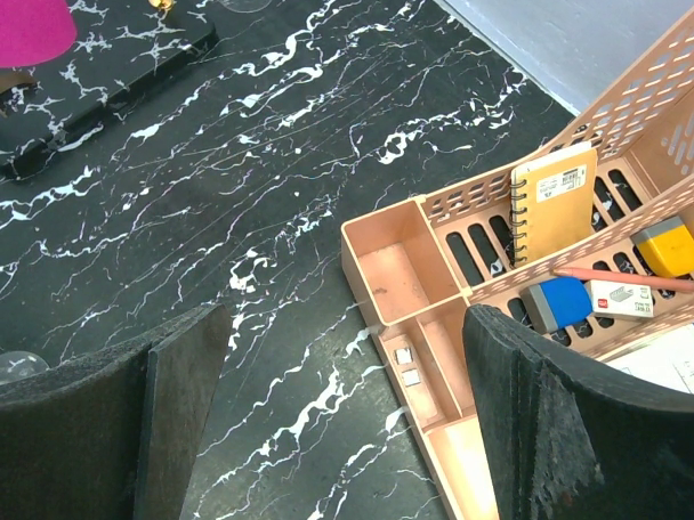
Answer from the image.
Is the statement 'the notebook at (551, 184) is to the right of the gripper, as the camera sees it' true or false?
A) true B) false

A)

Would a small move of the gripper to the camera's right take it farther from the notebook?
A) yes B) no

B)

